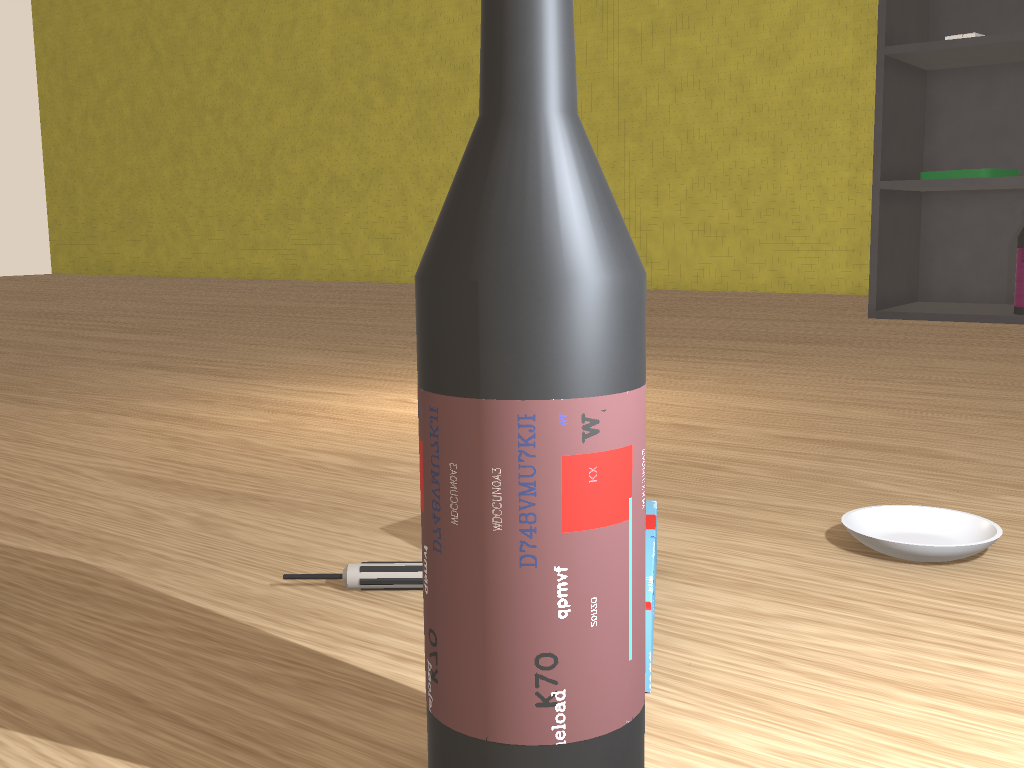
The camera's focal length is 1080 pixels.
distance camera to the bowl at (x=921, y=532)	0.689 metres
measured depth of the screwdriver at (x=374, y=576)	0.601 metres
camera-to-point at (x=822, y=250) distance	2.983 metres
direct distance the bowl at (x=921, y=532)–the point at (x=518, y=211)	0.470 metres
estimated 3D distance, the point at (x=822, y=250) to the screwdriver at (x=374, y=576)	2.602 metres
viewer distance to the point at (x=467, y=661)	0.343 metres
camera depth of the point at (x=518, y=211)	0.325 metres
